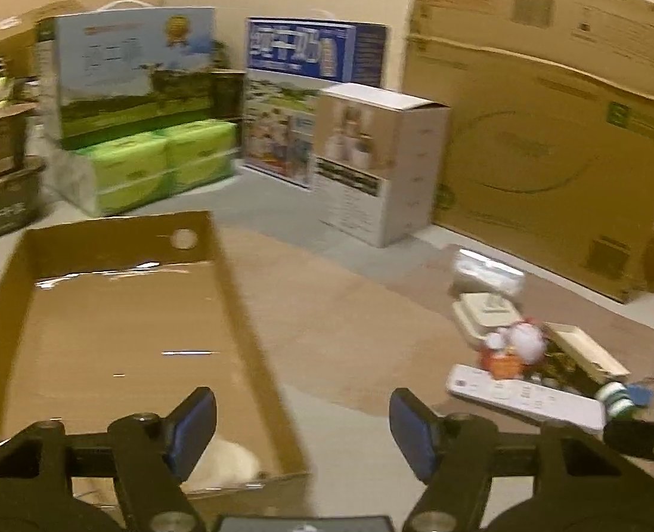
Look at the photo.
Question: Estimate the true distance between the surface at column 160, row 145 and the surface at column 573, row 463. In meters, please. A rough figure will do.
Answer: 0.63 m.

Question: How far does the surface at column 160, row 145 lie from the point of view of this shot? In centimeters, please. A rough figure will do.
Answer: 59 cm.

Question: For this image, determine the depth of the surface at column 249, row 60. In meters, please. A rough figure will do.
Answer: 0.69 m.

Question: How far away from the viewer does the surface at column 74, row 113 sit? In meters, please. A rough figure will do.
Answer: 0.52 m.

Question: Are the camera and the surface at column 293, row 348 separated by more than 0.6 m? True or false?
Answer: False.

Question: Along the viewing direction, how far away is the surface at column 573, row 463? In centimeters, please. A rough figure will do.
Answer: 8 cm.

